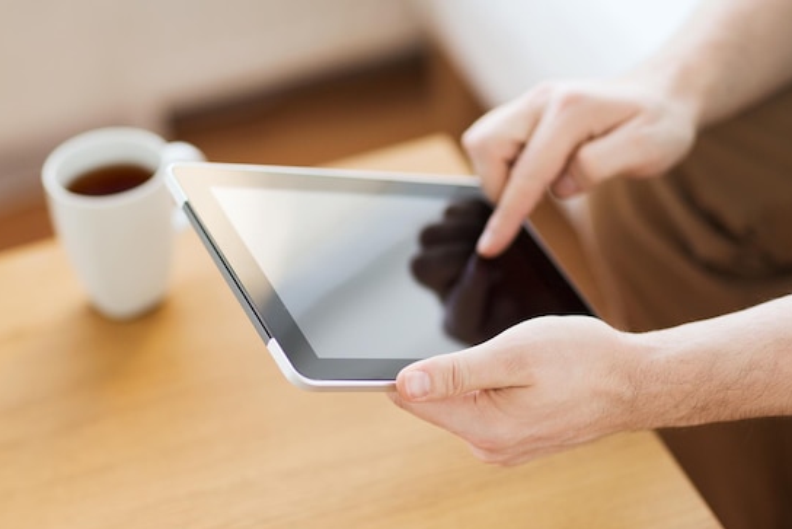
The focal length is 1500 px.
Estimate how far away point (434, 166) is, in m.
0.983
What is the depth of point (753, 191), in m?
1.000
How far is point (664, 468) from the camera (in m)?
0.812
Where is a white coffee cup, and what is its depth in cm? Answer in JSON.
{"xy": [117, 219], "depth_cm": 83.0}
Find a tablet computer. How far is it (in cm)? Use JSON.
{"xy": [363, 267], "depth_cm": 80.1}
